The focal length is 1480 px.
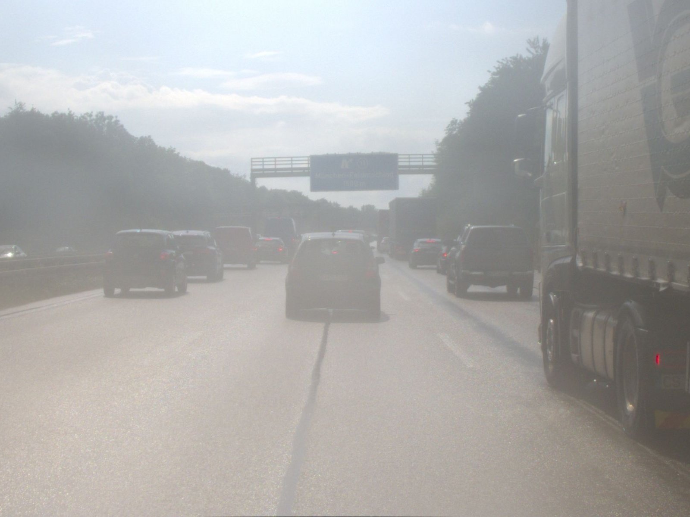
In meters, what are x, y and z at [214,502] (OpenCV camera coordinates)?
(-0.74, 1.37, 8.32)

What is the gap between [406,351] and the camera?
64.6 feet

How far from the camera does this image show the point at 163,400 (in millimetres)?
13646

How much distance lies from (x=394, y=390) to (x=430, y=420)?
8.07 feet

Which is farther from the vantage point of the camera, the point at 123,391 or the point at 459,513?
the point at 123,391

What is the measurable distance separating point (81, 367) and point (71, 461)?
714 cm

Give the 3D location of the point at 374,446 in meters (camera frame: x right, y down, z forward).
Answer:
(0.21, 1.35, 10.69)

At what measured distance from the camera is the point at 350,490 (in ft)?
29.1

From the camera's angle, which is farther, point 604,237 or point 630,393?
point 604,237

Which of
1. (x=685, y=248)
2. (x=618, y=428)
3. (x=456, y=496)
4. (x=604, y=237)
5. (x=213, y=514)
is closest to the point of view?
(x=213, y=514)

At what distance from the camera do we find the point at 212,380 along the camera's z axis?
15.5 metres

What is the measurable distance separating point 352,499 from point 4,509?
1.98 meters

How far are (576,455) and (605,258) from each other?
8.20 ft

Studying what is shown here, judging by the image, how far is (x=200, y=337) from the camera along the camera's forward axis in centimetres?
2182

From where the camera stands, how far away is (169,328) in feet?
79.0

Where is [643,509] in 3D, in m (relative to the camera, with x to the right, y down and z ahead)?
(1.68, 1.40, 8.32)

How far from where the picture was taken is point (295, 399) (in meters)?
13.8

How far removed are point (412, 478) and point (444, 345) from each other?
36.6 feet

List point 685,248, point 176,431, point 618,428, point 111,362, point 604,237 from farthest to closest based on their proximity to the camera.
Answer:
point 111,362, point 604,237, point 176,431, point 618,428, point 685,248

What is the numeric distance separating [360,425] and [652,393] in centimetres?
253

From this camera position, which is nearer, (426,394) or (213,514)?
(213,514)

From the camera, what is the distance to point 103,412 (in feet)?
40.6

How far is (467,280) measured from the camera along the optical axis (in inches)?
1405
